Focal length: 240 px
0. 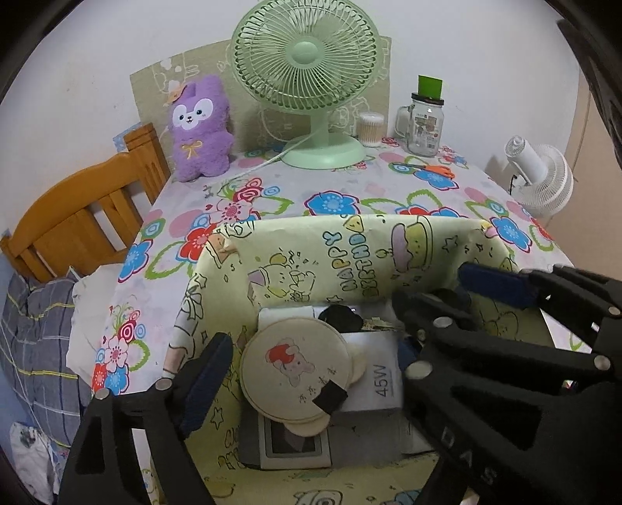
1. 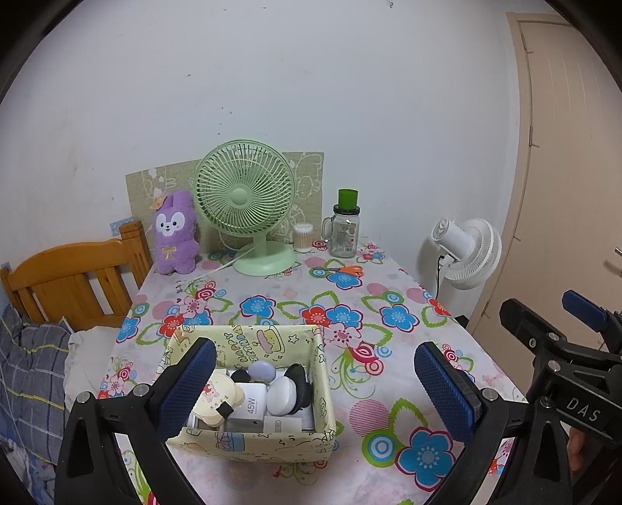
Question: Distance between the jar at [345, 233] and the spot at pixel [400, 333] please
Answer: The jar at [345, 233] and the spot at pixel [400, 333] are 319 mm apart.

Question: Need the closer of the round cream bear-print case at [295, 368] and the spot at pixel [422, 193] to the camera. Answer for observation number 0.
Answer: When the round cream bear-print case at [295, 368] and the spot at pixel [422, 193] are compared by distance to the camera, the closer is the round cream bear-print case at [295, 368].

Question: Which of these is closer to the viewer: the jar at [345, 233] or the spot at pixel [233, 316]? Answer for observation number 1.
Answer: When the jar at [345, 233] and the spot at pixel [233, 316] are compared by distance to the camera, the closer is the spot at pixel [233, 316].

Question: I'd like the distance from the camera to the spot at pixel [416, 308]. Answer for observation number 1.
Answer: The z-distance from the camera to the spot at pixel [416, 308] is 477 mm.

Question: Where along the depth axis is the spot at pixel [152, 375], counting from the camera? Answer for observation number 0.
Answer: The spot at pixel [152, 375] sits 170 mm from the camera.

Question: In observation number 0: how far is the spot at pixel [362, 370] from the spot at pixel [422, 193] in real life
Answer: The distance separating the spot at pixel [422, 193] and the spot at pixel [362, 370] is roughly 308 mm.

